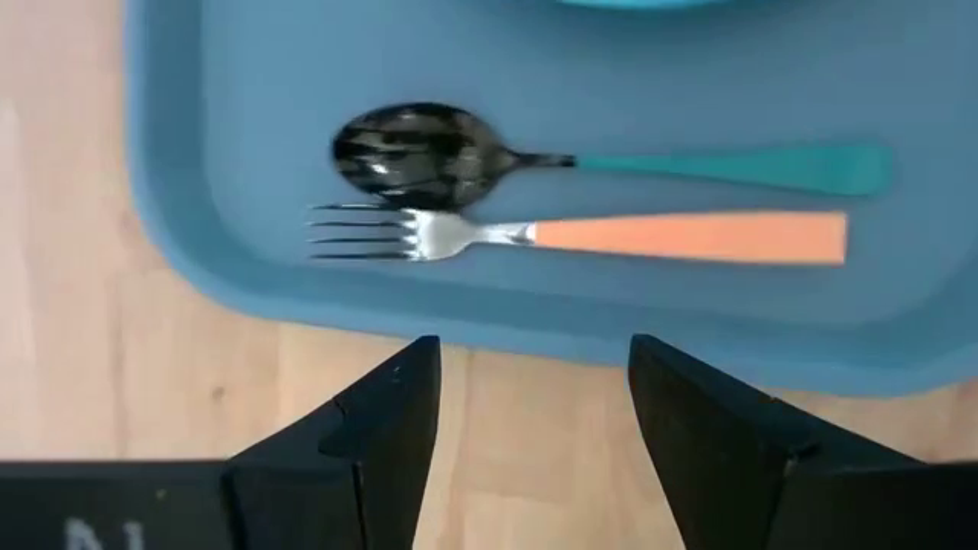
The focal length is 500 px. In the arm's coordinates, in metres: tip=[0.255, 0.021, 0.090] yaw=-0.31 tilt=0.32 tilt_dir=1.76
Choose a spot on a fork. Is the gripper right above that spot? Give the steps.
Fork: at (581, 237)
Where the gripper would land: (554, 312)
Offset right in the image ≈ 0.010 m
Offset up in the image ≈ 0.030 m
Image right, in the arm's axes = (cos(yaw), sin(yaw)) = (cos(-0.31), sin(-0.31)) = (0.952, -0.305)
Image up, in the arm's axes = (-sin(yaw), cos(yaw)) = (0.305, 0.952)
Move = offset right × image right + offset up × image up = 0.010 × (0.952, -0.305) + 0.030 × (0.305, 0.952) = (0.019, 0.026) m
Target = tip + move = (0.255, 0.021) + (0.019, 0.026) = (0.274, 0.047) m
Distance to move = √(0.019² + 0.026²) = 0.032 m
Lined up (within 0.02 m)? 0.032 ≥ 0.02, so no
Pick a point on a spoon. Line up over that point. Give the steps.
Spoon: at (613, 158)
Where the gripper would land: (554, 312)
Offset right in the image ≈ 0.023 m
Offset up in the image ≈ 0.061 m
Image right, in the arm's axes = (cos(yaw), sin(yaw)) = (cos(-0.31), sin(-0.31)) = (0.952, -0.305)
Image up, in the arm's axes = (-sin(yaw), cos(yaw)) = (0.305, 0.952)
Move = offset right × image right + offset up × image up = 0.023 × (0.952, -0.305) + 0.061 × (0.305, 0.952) = (0.041, 0.051) m
Target = tip + move = (0.255, 0.021) + (0.041, 0.051) = (0.296, 0.072) m
Distance to move = √(0.041² + 0.051²) = 0.065 m
Lined up before moving (within 0.02 m)? 0.065 ≥ 0.02, so no
